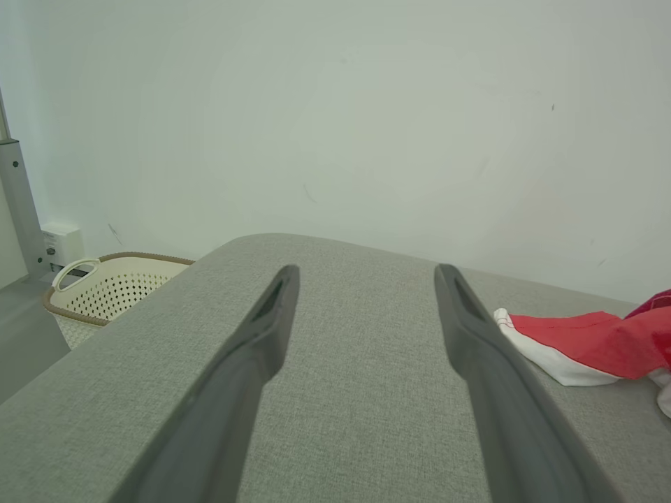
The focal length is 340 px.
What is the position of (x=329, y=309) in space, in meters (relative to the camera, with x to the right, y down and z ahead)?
(-0.006, 0.056, 0.330)

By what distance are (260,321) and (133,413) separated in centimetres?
20.6

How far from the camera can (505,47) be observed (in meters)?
0.475

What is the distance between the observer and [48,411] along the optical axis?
9.18 inches

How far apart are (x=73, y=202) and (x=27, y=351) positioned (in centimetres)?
32.3

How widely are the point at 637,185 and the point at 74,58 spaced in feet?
3.383

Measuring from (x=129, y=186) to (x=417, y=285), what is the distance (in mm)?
649

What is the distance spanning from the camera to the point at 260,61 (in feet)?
1.873

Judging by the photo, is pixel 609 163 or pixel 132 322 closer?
pixel 132 322

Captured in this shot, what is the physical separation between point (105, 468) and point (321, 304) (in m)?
0.194

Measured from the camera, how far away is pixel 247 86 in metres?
0.592

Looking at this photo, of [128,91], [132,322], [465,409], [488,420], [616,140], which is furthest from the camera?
[128,91]

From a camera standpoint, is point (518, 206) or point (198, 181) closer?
point (518, 206)

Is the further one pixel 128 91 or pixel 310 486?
pixel 128 91

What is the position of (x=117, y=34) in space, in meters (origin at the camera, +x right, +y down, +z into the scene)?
(-0.397, -0.394, 0.615)

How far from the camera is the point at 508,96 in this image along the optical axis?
498 millimetres

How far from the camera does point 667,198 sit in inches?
19.37

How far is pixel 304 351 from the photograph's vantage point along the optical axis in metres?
0.280

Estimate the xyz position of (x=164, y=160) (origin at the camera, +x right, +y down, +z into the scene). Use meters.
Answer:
(-0.337, -0.181, 0.687)

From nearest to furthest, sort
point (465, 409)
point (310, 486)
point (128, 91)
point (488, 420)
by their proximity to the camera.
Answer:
point (488, 420)
point (310, 486)
point (465, 409)
point (128, 91)

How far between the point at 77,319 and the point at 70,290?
0.170 metres

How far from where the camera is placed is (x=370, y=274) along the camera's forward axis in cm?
40.2

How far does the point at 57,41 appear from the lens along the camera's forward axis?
649 millimetres
